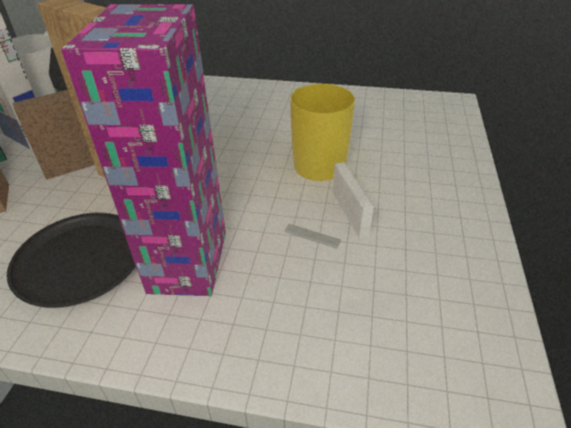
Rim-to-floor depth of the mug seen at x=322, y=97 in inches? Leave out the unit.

3.6

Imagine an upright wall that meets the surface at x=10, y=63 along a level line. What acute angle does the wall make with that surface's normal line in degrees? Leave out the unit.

90

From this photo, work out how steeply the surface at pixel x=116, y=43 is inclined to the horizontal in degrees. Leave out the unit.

0

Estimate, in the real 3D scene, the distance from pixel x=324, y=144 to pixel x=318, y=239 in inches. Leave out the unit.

4.6

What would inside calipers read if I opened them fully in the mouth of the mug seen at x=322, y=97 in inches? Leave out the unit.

2.8

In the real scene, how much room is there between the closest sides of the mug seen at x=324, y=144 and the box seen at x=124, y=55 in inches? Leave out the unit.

5.0

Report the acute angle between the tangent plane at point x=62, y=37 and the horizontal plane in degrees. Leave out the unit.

90

